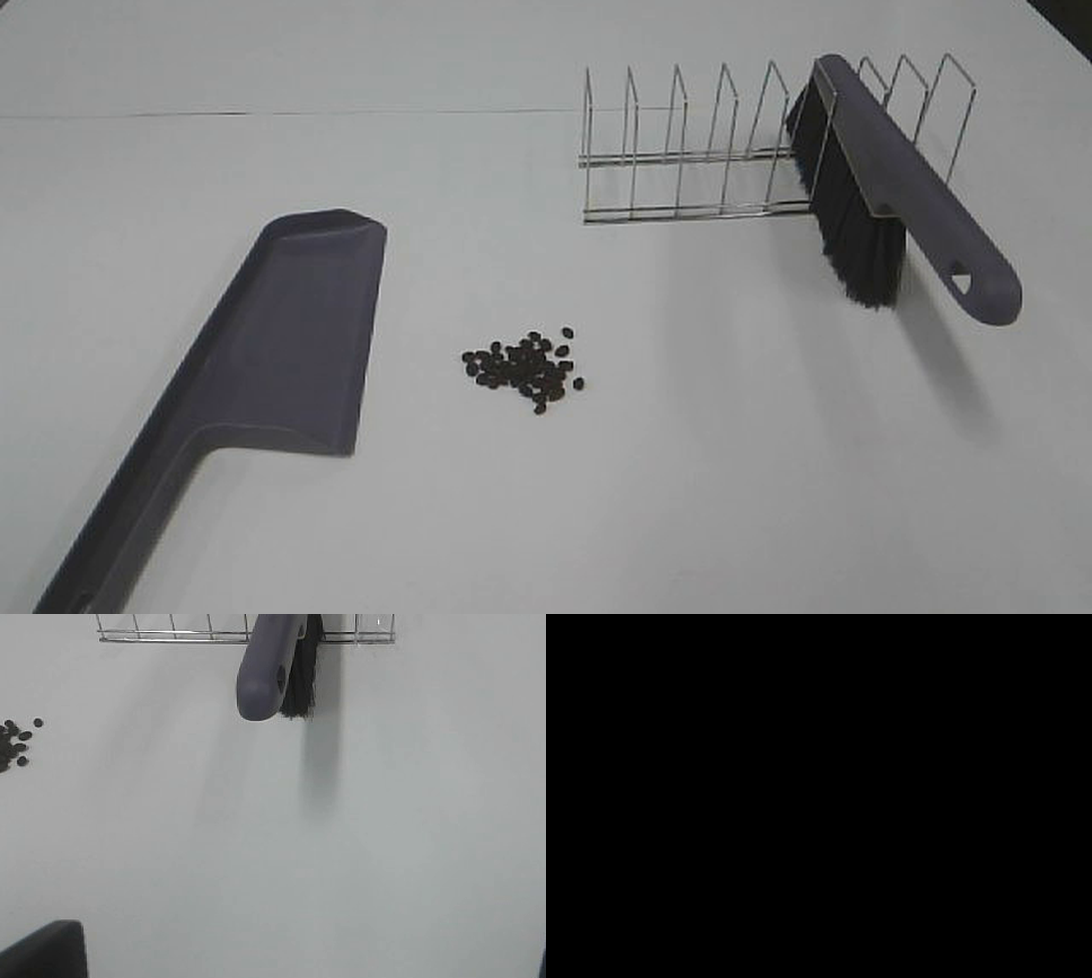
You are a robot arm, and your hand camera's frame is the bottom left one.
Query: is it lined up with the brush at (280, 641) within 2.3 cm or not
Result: no
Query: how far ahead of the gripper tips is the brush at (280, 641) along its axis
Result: About 27.9 cm, forward only.
